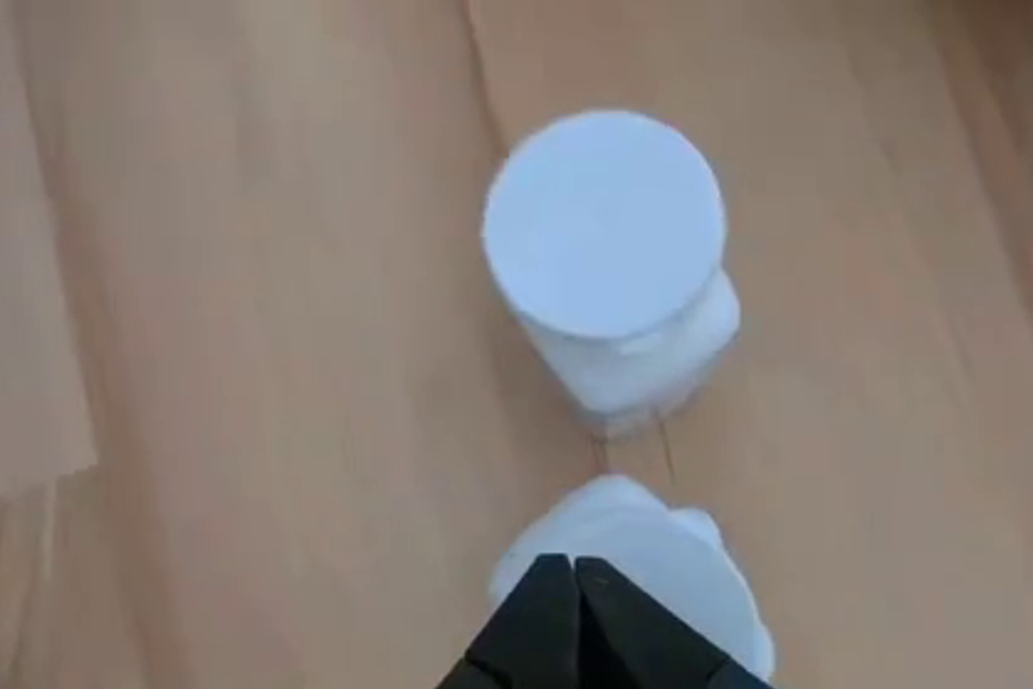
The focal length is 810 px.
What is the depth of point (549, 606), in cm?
8.8
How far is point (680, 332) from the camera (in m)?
0.14
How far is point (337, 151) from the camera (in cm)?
22.9
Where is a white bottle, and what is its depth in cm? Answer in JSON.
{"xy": [604, 223], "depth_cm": 13.0}
